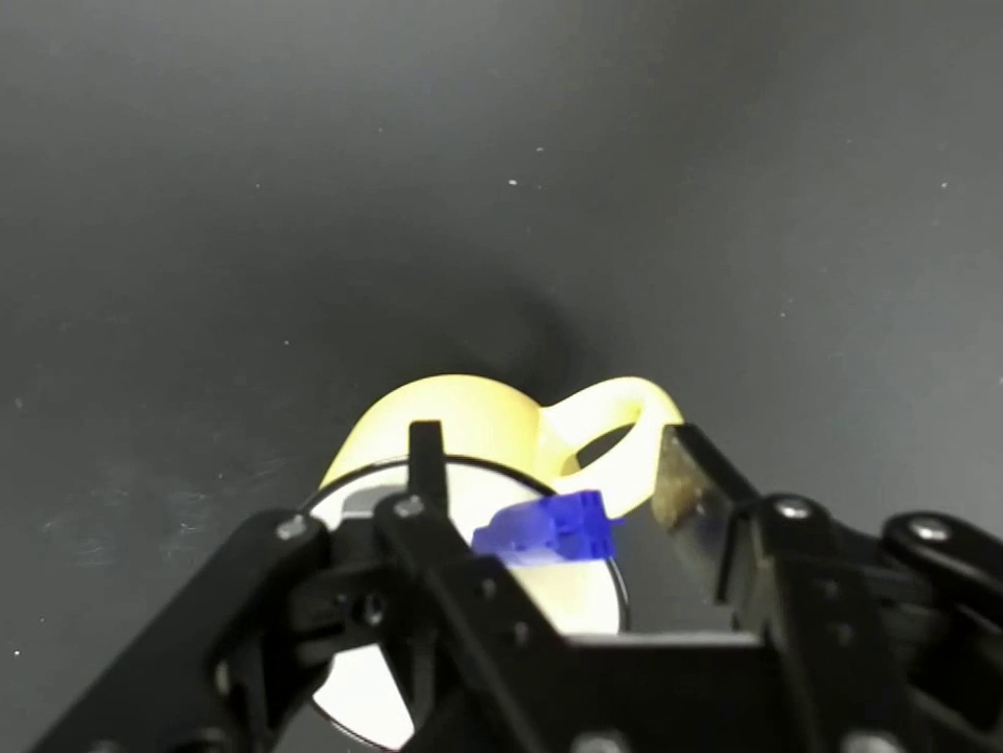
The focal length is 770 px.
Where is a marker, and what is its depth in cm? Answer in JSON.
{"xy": [544, 532], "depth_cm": 17.2}
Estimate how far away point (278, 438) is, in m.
0.290
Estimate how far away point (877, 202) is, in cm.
24.2
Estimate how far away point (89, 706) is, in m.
0.083
